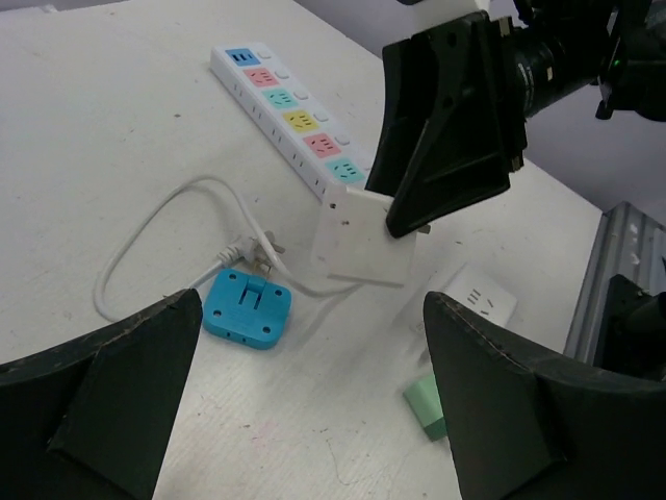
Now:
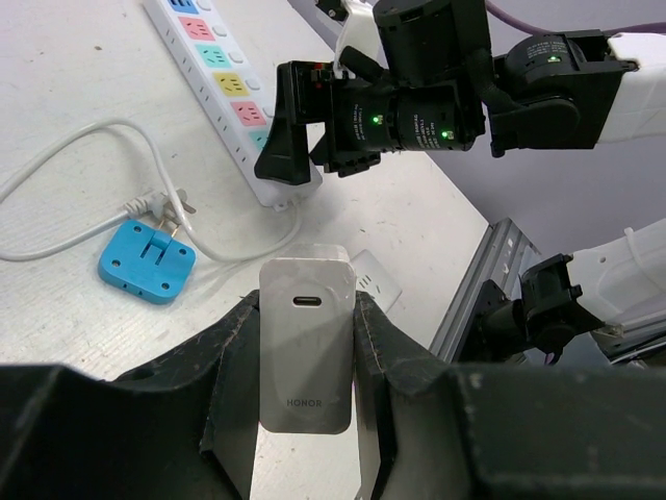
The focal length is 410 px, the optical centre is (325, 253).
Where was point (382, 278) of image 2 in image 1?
[492, 290]
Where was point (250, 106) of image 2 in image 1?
[322, 138]
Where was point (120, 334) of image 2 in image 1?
[230, 384]
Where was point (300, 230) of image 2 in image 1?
hidden
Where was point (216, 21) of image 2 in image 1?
[278, 66]
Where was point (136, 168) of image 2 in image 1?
[224, 218]
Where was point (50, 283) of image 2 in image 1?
hidden
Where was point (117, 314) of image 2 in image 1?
[224, 364]
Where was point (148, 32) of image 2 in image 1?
[218, 91]
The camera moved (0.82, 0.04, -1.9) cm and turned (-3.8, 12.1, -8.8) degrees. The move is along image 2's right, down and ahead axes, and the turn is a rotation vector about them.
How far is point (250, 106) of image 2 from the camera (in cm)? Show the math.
Match in image 1: (322, 138)
Lens distortion: small
Corrected for the turn = (322, 138) rotated by (3.8, -12.1, 8.8) degrees = (254, 100)
Shift in y = 100 - 106 = -6 px, too small to triangulate
Depth ≈ 45.8 cm
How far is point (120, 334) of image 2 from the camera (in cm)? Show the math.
Match in image 1: (230, 384)
Lens distortion: small
Corrected for the turn = (230, 384) rotated by (3.8, -12.1, 8.8) degrees = (117, 340)
Shift in y = 340 - 334 = 6 px, too small to triangulate
Depth ≈ 30.2 cm
